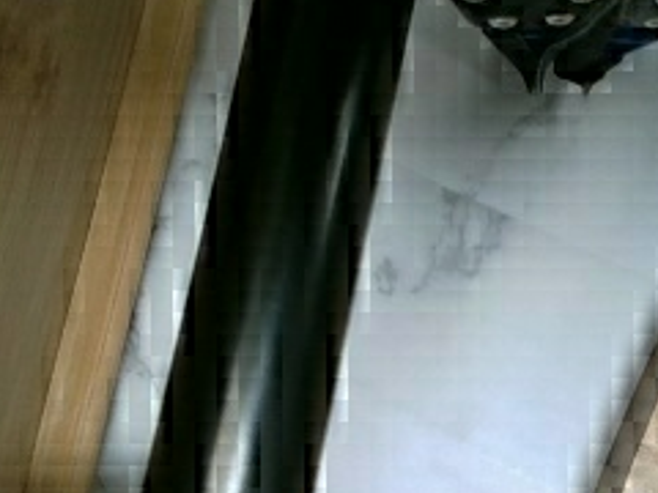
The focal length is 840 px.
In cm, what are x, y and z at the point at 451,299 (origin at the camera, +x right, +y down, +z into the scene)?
(2.5, 1.1, 17.5)

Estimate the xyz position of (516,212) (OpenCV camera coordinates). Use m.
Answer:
(0.039, -0.007, 0.175)

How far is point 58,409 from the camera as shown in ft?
0.567

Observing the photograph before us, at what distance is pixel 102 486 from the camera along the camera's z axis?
17.5cm

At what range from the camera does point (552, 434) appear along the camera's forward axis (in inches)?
6.66

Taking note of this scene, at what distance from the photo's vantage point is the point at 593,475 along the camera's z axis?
6.60 inches

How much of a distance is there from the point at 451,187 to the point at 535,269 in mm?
25

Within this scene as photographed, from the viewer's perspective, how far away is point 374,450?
0.173 meters

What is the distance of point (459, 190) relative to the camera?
0.177 meters

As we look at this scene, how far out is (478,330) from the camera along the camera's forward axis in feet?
0.568

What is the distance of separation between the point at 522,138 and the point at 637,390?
0.057m

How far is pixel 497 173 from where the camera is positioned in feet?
0.577

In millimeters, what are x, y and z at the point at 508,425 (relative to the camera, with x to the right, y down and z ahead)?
(36, 37, 170)

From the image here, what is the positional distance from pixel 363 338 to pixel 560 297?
1.65 inches

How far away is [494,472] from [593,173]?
0.213ft

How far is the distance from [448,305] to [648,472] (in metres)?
0.051

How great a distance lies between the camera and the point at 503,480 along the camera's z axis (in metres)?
0.169

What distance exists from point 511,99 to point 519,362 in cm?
5.5
